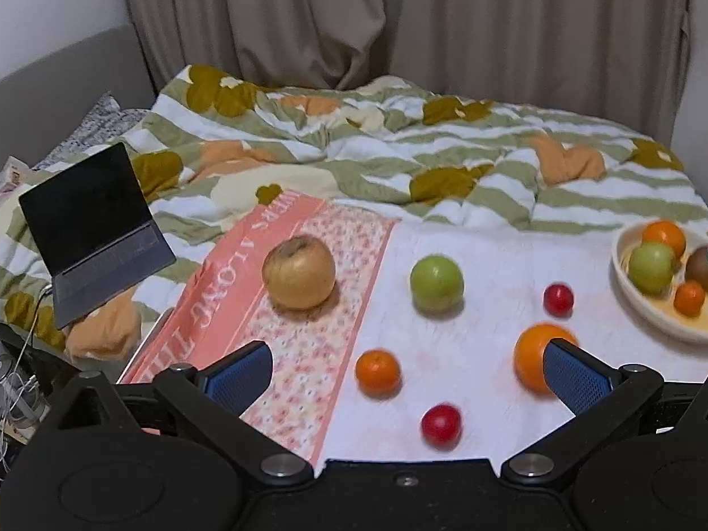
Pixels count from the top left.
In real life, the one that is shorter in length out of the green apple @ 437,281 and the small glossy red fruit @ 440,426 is the small glossy red fruit.
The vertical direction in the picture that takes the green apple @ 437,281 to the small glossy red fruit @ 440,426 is down.
